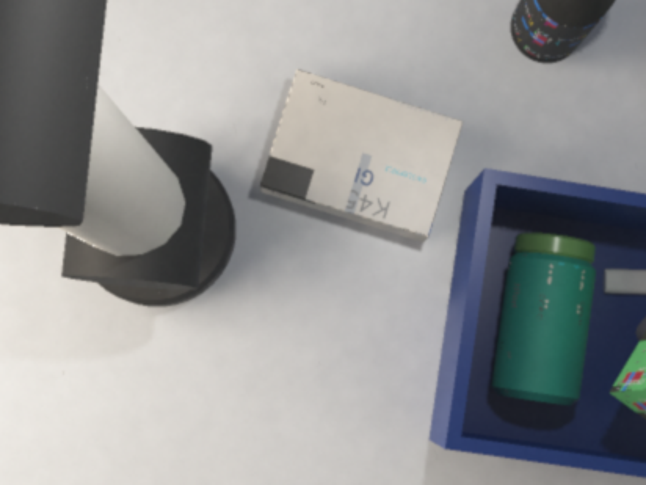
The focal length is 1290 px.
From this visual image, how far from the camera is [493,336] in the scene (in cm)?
101.8

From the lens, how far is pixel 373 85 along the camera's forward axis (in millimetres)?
1039

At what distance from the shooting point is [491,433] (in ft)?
3.316

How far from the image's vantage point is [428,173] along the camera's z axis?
991 millimetres

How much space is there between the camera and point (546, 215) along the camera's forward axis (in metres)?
1.028
